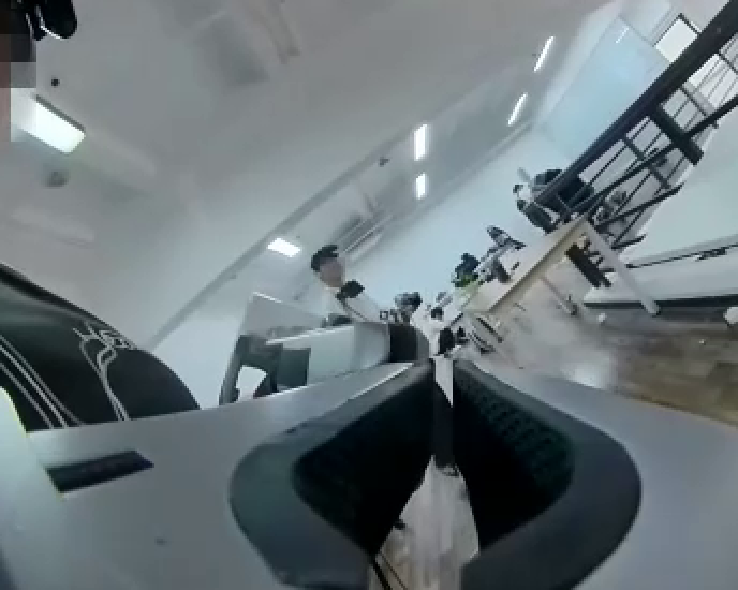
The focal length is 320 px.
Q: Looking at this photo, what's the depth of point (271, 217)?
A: 111 inches.
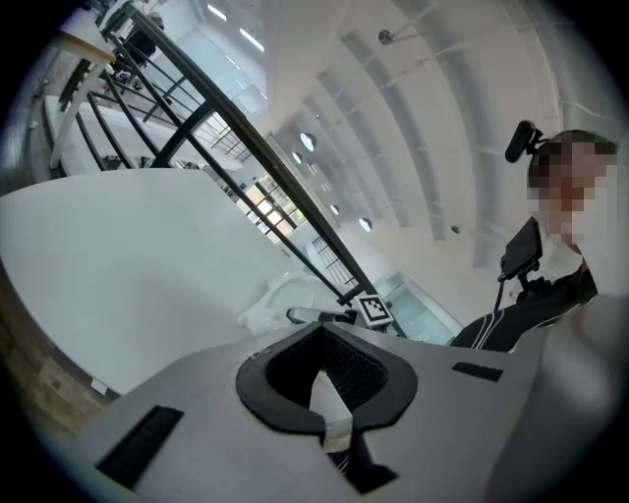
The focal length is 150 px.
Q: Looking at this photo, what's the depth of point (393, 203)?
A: 185 inches.
